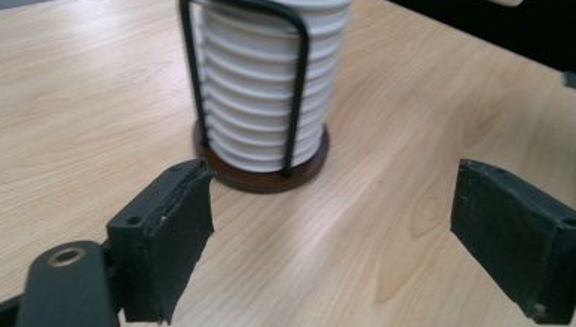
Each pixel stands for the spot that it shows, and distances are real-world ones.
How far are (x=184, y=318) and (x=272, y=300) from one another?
0.047 metres

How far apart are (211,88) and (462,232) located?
154 mm

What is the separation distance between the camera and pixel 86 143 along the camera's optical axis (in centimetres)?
24.2

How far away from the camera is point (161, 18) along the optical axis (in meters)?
0.384

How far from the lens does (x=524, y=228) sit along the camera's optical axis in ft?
0.229

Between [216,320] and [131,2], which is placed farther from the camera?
[131,2]

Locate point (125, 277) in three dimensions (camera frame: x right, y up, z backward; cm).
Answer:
(-3.3, -2.3, -6.7)

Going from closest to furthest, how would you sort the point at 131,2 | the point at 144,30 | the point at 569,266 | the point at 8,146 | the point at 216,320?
the point at 569,266, the point at 216,320, the point at 8,146, the point at 144,30, the point at 131,2

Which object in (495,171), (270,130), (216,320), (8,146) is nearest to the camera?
(495,171)

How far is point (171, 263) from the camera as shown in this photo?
0.243 feet

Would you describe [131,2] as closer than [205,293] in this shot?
No

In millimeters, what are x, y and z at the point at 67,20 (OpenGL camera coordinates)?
(-242, 158, -356)

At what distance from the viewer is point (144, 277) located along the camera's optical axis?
67 mm

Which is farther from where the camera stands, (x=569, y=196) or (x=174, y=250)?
(x=569, y=196)

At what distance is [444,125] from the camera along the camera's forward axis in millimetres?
309

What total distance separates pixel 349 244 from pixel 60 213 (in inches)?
7.16

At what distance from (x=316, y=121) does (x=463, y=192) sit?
13.3 centimetres

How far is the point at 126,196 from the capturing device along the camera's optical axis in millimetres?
215

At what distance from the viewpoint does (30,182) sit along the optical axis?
0.214 meters

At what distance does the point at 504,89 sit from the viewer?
14.66 inches

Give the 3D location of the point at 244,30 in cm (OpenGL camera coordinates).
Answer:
(-2.1, 6.5, -15.7)

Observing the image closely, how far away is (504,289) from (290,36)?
5.14 inches

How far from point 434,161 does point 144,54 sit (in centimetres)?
29.8
